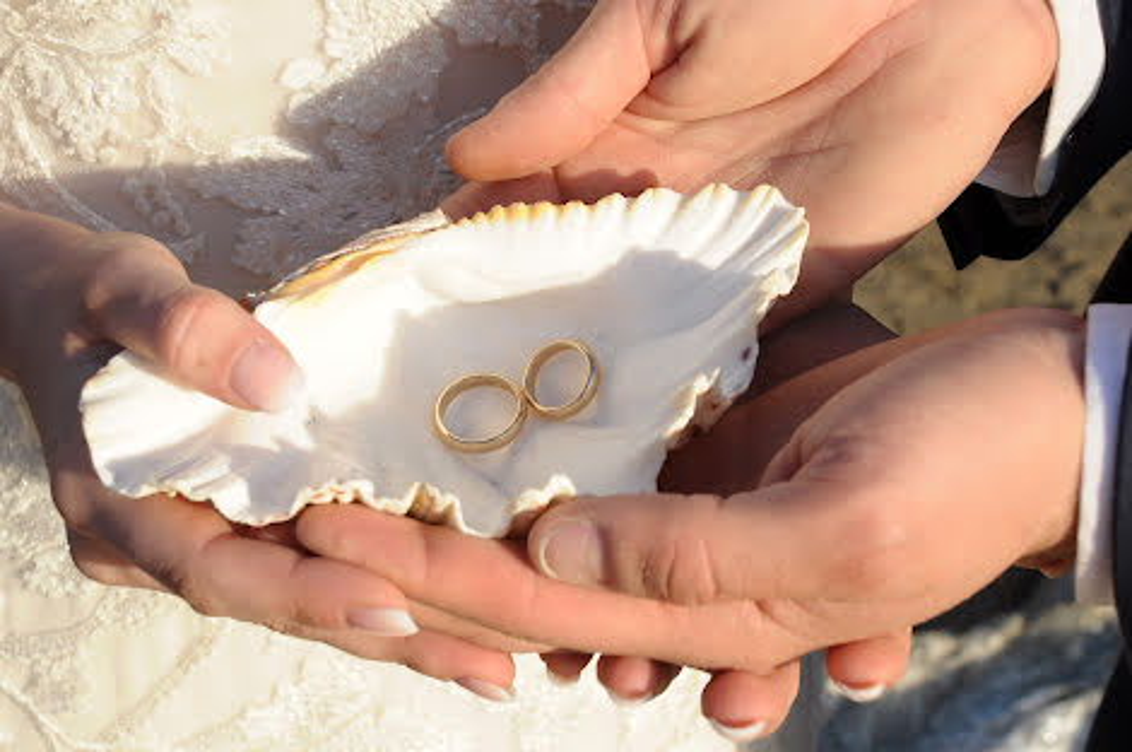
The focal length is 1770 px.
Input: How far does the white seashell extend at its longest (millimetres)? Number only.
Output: 160
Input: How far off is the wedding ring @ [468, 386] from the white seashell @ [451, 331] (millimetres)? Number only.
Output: 14
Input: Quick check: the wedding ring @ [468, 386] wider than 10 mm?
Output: yes
